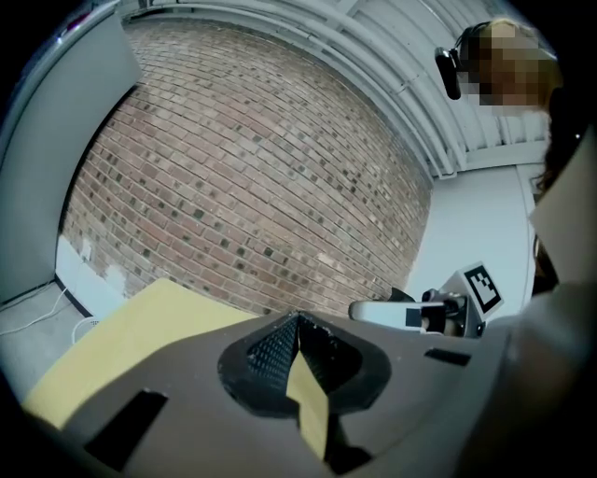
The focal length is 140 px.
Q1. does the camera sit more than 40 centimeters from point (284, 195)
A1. yes

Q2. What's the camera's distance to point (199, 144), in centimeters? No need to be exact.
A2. 54

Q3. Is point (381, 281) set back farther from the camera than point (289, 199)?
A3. yes

